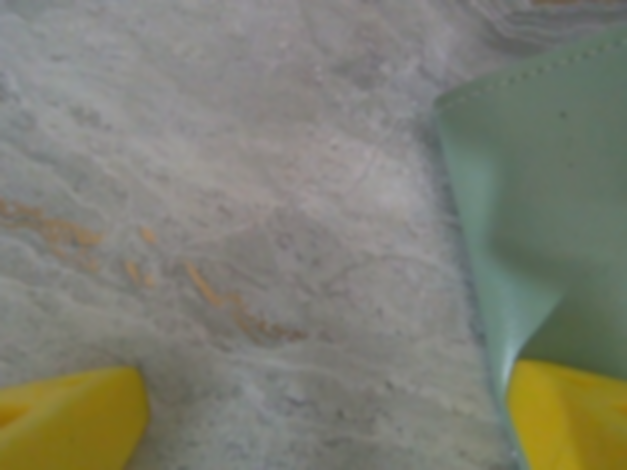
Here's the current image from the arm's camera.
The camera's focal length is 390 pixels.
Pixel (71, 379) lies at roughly 0.079 m from the camera.
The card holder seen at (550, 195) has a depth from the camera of 0.083 m.
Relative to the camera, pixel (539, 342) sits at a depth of 0.086 m.
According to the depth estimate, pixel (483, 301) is 0.092 m from the camera.
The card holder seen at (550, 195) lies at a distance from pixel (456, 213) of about 0.022 m.
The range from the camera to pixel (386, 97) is 0.100 m.
